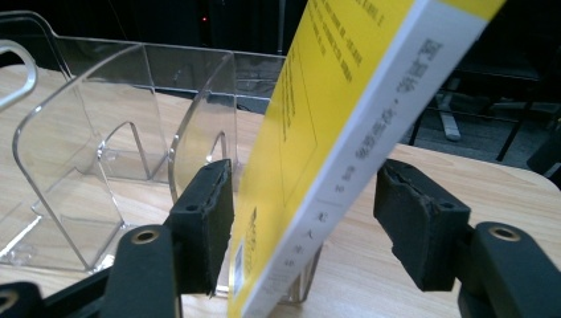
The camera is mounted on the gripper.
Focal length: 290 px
**What is the depth value of the yellow paperback book located at (x=331, y=125)? [cm]**
8.7

